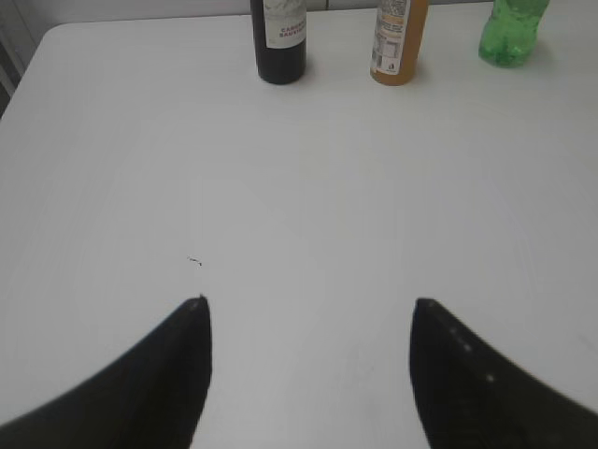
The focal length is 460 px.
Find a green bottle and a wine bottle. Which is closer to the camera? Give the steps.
Green bottle: at (509, 35), depth ≈ 53.3 cm
Wine bottle: at (278, 19), depth ≈ 48.3 cm
Comparison: 48.3 < 53.3
Closer to the camera: wine bottle
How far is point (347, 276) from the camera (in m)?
0.38
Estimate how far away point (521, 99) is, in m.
0.53
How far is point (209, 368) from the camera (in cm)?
11.8
